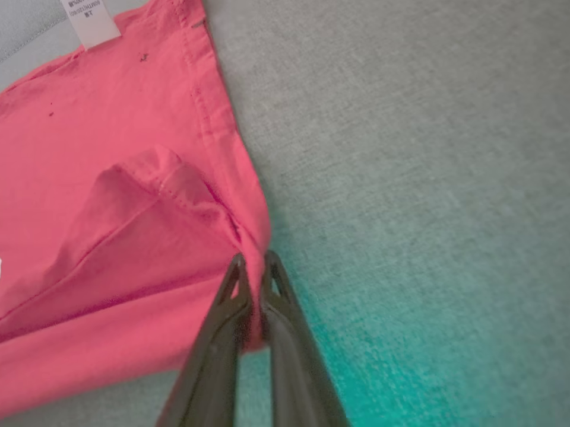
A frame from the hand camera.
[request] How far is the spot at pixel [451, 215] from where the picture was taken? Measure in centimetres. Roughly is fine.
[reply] Somewhere near 11 cm.
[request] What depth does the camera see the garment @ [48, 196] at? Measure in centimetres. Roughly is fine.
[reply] Roughly 15 cm.
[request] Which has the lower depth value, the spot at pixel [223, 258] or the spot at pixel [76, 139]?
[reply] Going with the spot at pixel [223, 258].
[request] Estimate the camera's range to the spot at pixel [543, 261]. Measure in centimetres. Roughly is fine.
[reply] Close to 10 cm.
